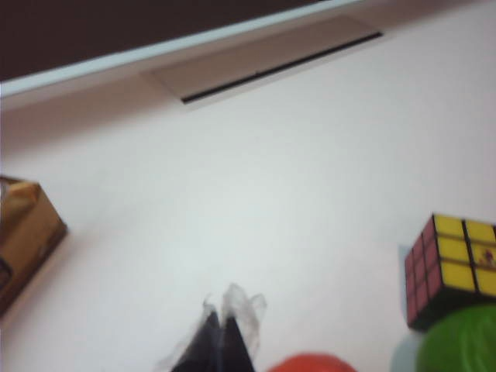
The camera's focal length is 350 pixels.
Input: Determine the axial distance between the fingertips and the cube at [452, 263]. Report lengths in centimetres. Number only.
Output: 9.4
Input: The gripper needs to line up with the cube at [452, 263]; what side-to-side move does that take (centimetres)?
Output: 12.3 right
